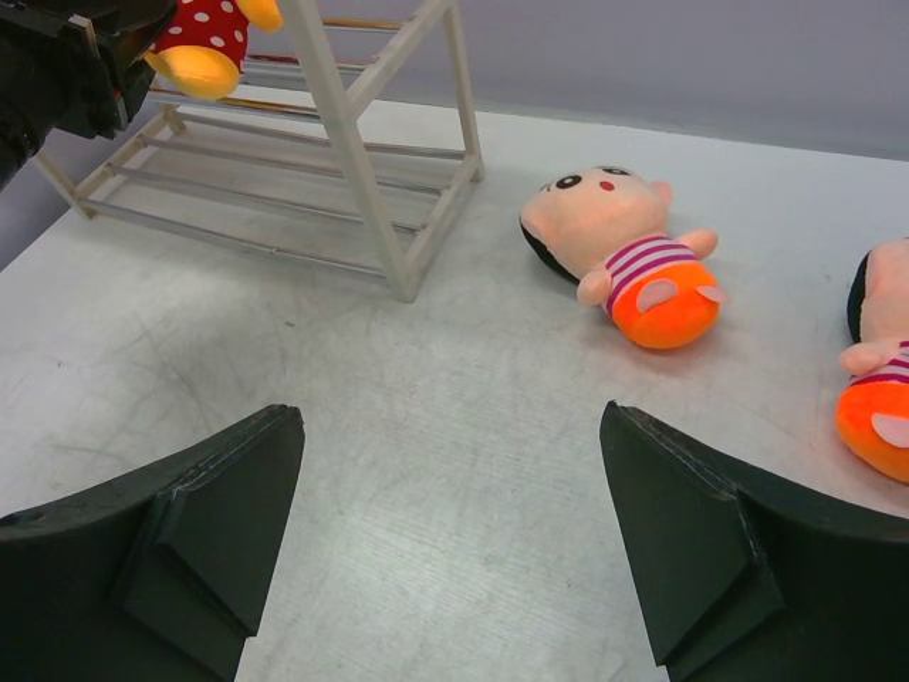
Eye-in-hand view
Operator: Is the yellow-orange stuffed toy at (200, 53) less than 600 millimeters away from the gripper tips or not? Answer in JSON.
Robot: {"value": true}
